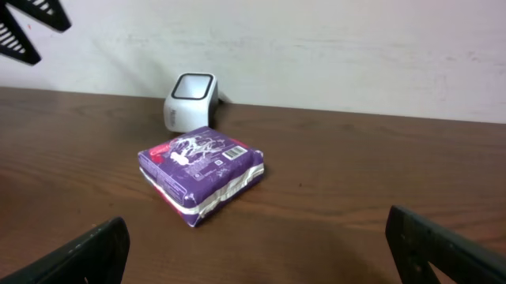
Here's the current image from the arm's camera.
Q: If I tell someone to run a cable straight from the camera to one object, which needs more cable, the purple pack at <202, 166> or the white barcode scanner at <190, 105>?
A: the white barcode scanner
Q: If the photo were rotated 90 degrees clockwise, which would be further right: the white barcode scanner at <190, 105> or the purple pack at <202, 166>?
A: the white barcode scanner
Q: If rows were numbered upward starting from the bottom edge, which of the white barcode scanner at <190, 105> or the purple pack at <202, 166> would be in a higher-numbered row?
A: the white barcode scanner
